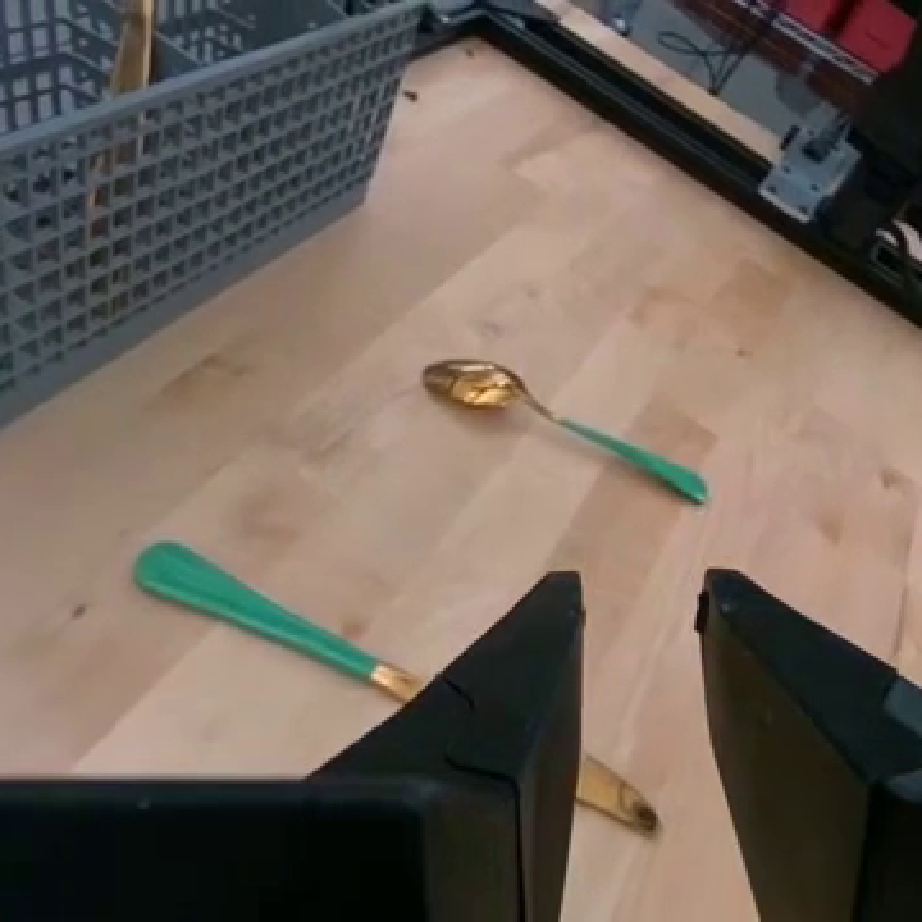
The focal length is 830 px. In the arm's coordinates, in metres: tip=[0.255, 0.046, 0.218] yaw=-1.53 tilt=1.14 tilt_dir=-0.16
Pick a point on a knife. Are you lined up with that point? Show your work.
Knife: at (349, 659)
Where the gripper would land if lowered straight down: below the picture
Offset right in the picture ≈ -0.014 m
Offset up in the picture ≈ 0.105 m
Picture right, in the arm's axes = (cos(yaw), sin(yaw)) = (cos(-1.53), sin(-1.53)) = (0.041, -0.999)
Picture up, in the arm's axes = (-sin(yaw), cos(yaw)) = (0.999, 0.041)
Move = offset right · picture right + offset up · picture up = -0.014 · (0.041, -0.999) + 0.105 · (0.999, 0.041) = (0.104, 0.018) m
Goal = tip + move = (0.255, 0.046) + (0.104, 0.018) = (0.359, 0.064) m
Distance to move = √(0.104² + 0.018²) = 0.106 m
Lined up (within 0.02 m)? 0.106 ≥ 0.02, so no
